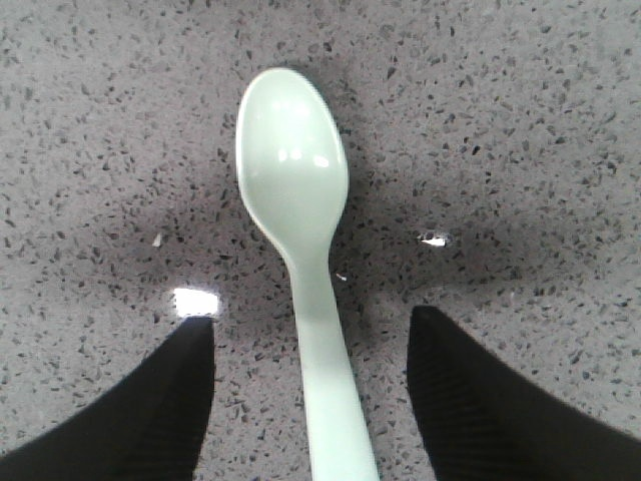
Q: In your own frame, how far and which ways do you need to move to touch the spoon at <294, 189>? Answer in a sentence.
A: Go 0.4 centimeters left, 2.3 centimeters up and 4.8 centimeters forward.
